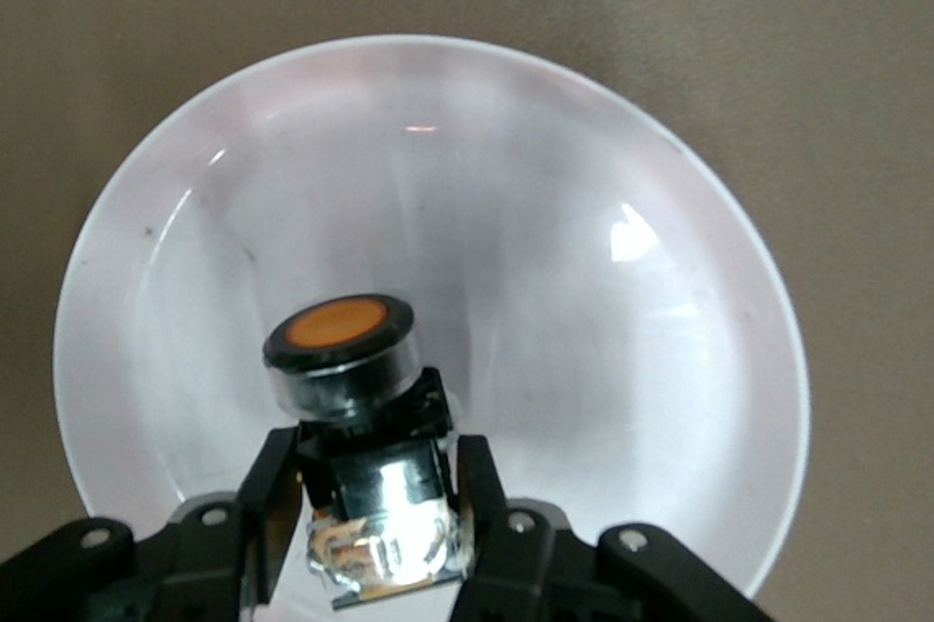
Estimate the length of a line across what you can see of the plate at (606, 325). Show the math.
True span: about 17.5 cm
Edge pixels: (70, 266), (799, 334)
Span in the image = sqrt((799 - 70)^2 + (334 - 266)^2) = 732 px
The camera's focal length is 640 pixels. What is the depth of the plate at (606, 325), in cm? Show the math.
Distance = focal length * true span / span in the image = 640 * 17.5 / 732 = 15.3 cm
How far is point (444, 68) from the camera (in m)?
0.143
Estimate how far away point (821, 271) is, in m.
0.152
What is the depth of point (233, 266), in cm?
16.8
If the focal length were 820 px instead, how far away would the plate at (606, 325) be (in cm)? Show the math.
Distance = focal length * true span / span in the image = 820 * 17.5 / 732 = 19.6 cm
